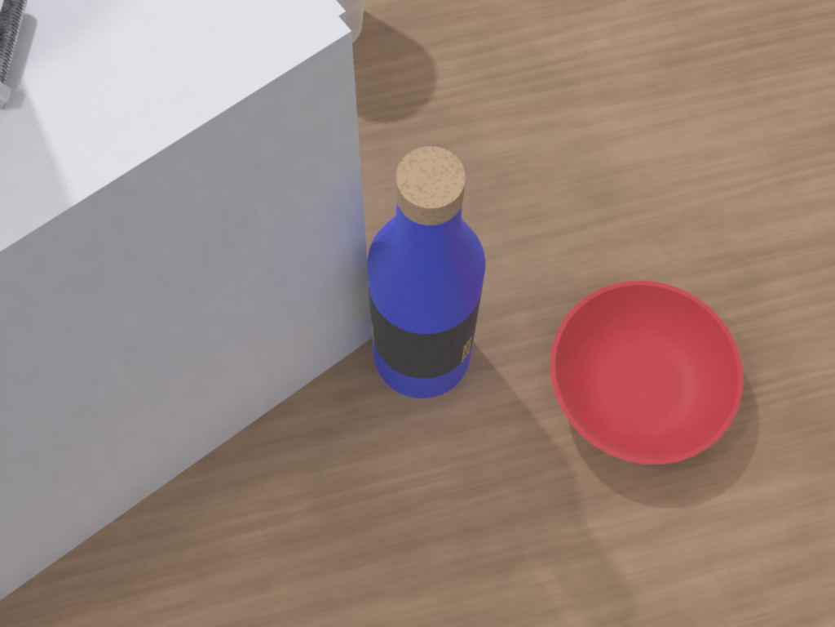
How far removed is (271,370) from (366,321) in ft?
0.228

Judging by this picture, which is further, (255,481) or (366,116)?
(366,116)

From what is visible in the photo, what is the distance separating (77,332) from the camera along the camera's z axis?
1.521ft

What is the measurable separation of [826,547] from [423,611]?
23.8 centimetres

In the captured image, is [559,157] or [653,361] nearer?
[653,361]

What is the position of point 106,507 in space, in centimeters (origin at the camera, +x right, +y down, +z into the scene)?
(-17.5, 10.9, 65.1)

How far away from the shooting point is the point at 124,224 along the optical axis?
42.0 cm

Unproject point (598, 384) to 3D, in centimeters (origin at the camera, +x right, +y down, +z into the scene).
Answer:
(11.0, 4.3, 70.6)

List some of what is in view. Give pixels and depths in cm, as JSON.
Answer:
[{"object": "bottle", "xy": [425, 279], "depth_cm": 55.5}]

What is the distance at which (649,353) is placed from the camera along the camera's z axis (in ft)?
2.340

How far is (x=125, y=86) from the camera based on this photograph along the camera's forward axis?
407 millimetres

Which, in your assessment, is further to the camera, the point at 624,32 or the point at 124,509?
the point at 624,32

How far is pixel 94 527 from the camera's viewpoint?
665 millimetres

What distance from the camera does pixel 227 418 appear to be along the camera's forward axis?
2.178 feet

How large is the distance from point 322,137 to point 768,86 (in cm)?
43.2

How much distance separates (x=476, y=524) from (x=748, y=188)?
286 mm

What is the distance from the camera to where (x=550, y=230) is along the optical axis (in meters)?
0.747

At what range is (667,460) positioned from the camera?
26.05 inches
